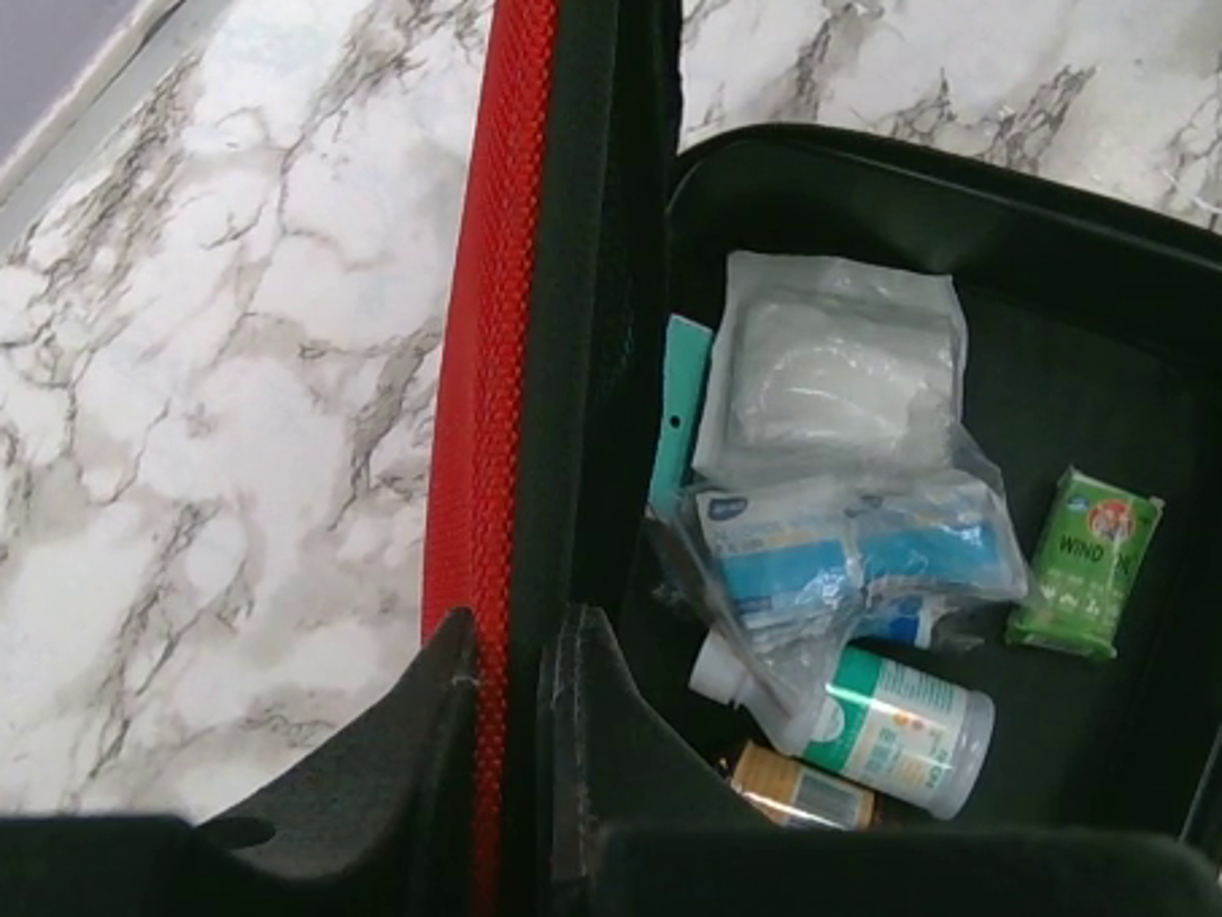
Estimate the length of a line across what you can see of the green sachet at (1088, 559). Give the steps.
Real size ~ 6.0 cm
Endpoints: (1059, 648), (1112, 486)
Size in pixels = sqrt((1112 - 1059)**2 + (648 - 486)**2) = 170 px
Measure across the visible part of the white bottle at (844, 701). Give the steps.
Real size ~ 4.2 cm
Endpoints: (817, 767), (865, 652)
Size in pixels = sqrt((865 - 817)**2 + (767 - 652)**2) = 125 px
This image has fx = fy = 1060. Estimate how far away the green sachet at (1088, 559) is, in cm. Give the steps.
Depth = focal length * real size / size in pixels = 1060 * 6.0 / 170 = 37.4 cm
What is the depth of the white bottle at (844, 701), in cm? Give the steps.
Depth = focal length * real size / size in pixels = 1060 * 4.2 / 125 = 35.6 cm
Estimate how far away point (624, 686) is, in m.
0.112
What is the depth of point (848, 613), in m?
0.360
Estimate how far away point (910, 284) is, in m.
0.399
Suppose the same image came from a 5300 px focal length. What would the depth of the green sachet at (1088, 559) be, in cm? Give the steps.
Depth = focal length * real size / size in pixels = 5300 * 6.0 / 170 = 187.1 cm
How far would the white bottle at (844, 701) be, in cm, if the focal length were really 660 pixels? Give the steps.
Depth = focal length * real size / size in pixels = 660 * 4.2 / 125 = 22.2 cm
